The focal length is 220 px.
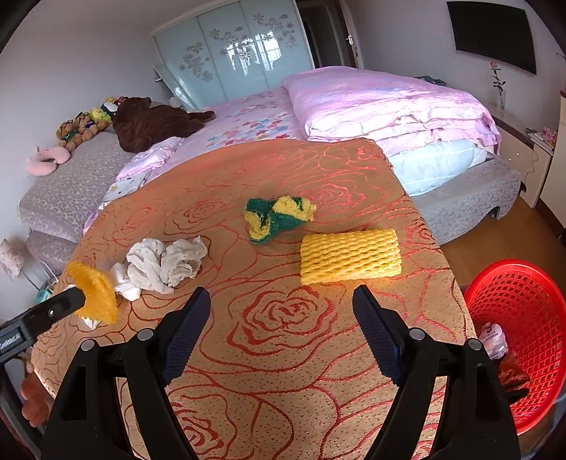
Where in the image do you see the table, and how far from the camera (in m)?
(283, 357), 0.135 m

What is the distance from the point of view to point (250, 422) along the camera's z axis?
0.103 metres

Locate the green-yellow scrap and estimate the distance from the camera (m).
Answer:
(276, 216), 0.203 m

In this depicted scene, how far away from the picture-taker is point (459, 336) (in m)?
0.105

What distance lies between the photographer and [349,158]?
29.9 cm

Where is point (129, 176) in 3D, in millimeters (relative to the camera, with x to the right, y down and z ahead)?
(-862, -306, 1020)

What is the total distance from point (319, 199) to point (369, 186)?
0.062m

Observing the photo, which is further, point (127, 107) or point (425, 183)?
point (127, 107)

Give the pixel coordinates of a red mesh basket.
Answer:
(523, 321)

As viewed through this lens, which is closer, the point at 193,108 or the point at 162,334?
the point at 162,334

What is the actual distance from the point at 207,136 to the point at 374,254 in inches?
49.21

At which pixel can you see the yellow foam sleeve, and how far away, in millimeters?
(349, 256), 161 millimeters

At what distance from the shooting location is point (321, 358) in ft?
0.423

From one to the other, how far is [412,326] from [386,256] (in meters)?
0.056

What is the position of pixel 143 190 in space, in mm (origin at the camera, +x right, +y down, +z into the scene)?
(-315, -90, 428)

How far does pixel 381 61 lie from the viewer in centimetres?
247.3

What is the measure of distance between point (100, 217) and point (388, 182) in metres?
0.573

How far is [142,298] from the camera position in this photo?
19.9cm

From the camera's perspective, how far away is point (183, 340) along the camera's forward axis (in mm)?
78

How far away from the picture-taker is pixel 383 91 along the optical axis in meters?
0.622

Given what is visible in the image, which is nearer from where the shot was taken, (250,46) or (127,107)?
(127,107)

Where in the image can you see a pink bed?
[320,114]
